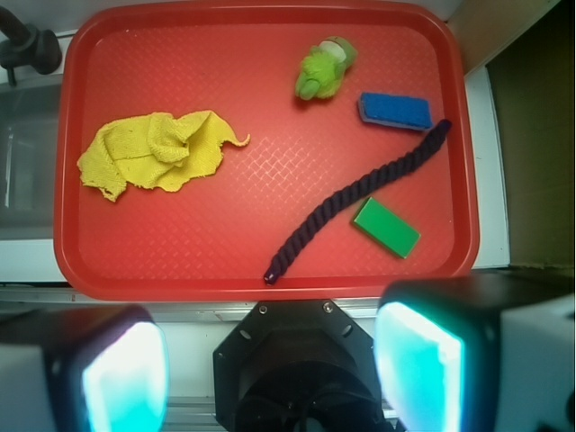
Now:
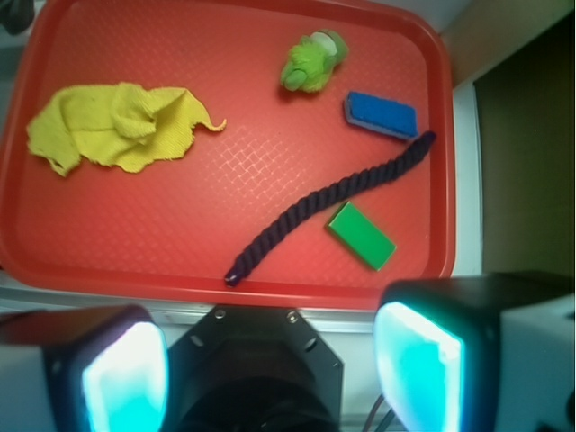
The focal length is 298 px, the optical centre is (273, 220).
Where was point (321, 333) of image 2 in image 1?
[357, 319]
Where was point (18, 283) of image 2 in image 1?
[85, 298]
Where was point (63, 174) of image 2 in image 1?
[113, 199]
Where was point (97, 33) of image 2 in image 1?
[125, 68]
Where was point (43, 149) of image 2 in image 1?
[94, 181]
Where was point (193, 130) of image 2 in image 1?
[221, 147]
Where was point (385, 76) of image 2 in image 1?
[396, 71]
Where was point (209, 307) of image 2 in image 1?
[252, 304]
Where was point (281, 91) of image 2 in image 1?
[297, 100]
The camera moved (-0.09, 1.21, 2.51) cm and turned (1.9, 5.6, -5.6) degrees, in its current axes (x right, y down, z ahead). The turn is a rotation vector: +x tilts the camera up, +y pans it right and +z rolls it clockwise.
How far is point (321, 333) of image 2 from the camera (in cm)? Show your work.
Same point in image 1: (357, 319)
Lens distortion: small
Without the rotation = (357, 319) rotated by (-1.9, -5.6, 5.6) degrees = (317, 334)
Parallax in x = 317 - 321 = -4 px, too small to triangulate
Depth ≈ 26.4 cm
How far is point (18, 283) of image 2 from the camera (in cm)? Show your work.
Same point in image 1: (85, 298)
Lens distortion: too large to triangulate
Depth ≈ 23.6 cm
